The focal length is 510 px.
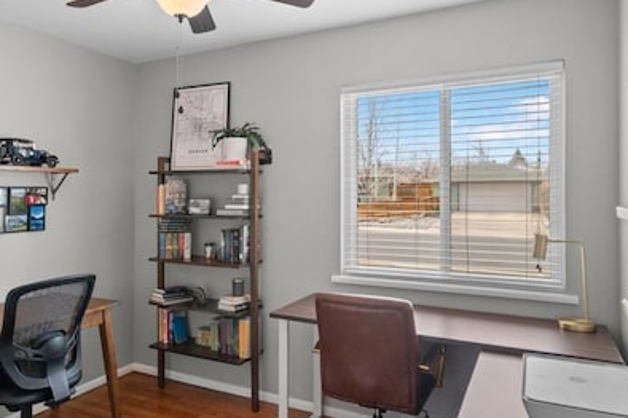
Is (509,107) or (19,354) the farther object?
(509,107)

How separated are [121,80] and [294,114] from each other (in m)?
1.56

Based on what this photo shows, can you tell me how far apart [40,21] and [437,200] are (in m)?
2.78

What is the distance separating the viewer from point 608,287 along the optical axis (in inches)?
110

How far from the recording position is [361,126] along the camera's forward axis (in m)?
3.42

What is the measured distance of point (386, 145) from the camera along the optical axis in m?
3.36

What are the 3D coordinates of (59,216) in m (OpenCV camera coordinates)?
(-1.83, 0.05, 3.44)

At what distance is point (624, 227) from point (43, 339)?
2890mm

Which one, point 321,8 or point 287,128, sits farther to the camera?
point 287,128

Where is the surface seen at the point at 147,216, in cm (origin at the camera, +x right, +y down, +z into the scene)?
(-141, 6, 412)

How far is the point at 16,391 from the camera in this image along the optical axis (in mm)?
2410

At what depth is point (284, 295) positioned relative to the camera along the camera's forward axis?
3.59m

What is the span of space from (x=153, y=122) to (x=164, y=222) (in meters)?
0.90

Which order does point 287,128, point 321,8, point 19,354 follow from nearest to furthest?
point 19,354 → point 321,8 → point 287,128

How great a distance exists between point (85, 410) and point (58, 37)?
8.60 ft

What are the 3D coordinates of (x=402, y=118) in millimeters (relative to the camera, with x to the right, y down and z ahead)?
(553, -582, 3311)

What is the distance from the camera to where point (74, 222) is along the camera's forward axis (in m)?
3.57

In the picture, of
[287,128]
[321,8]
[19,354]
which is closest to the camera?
[19,354]

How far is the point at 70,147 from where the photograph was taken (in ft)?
11.6

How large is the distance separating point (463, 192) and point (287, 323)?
1.31 metres

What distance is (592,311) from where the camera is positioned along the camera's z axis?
2.84 meters

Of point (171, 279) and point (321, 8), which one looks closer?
point (321, 8)

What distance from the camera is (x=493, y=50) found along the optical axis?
119 inches
